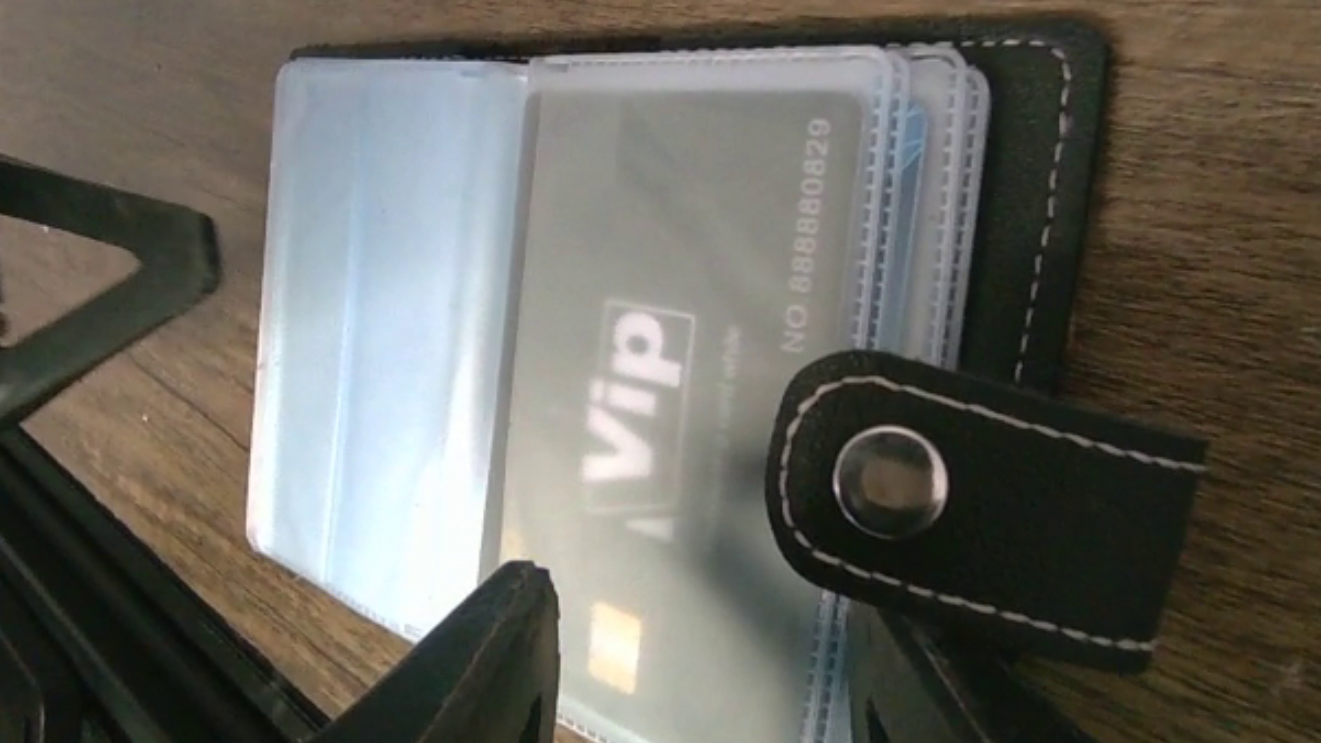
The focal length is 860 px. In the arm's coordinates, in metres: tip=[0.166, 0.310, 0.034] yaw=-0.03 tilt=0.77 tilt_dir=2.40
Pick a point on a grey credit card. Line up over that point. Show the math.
Grey credit card: at (653, 352)
Going straight down, the gripper lands at: (758, 593)
Offset right in the picture ≈ -0.015 m
Offset up in the picture ≈ 0.030 m
Picture right, in the arm's axes = (cos(yaw), sin(yaw)) = (cos(-0.03), sin(-0.03)) = (1.000, -0.030)
Picture up, in the arm's axes = (-sin(yaw), cos(yaw)) = (0.030, 1.000)
Move = offset right × picture right + offset up × picture up = -0.015 × (1.000, -0.030) + 0.030 × (0.030, 1.000) = (-0.014, 0.030) m
Goal = tip + move = (0.166, 0.310) + (-0.014, 0.030) = (0.152, 0.340) m
Length of the move = √((-0.014)² + 0.030²) = 0.033 m
Already lined up (within 0.02 m)? 0.033 ≥ 0.02, so no
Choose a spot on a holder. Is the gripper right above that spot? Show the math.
Holder: at (390, 333)
Going straight down, the gripper lands at: (758, 593)
Offset right in the picture ≈ -0.071 m
Offset up in the picture ≈ 0.032 m
Picture right, in the arm's axes = (cos(yaw), sin(yaw)) = (cos(-0.03), sin(-0.03)) = (1.000, -0.030)
Picture up, in the arm's axes = (-sin(yaw), cos(yaw)) = (0.030, 1.000)
Move = offset right × picture right + offset up × picture up = -0.071 × (1.000, -0.030) + 0.032 × (0.030, 1.000) = (-0.070, 0.034) m
Goal = tip + move = (0.166, 0.310) + (-0.070, 0.034) = (0.096, 0.344) m
Length of the move = √((-0.070)² + 0.034²) = 0.078 m
Lined up (within 0.02 m)? 0.078 ≥ 0.02, so no
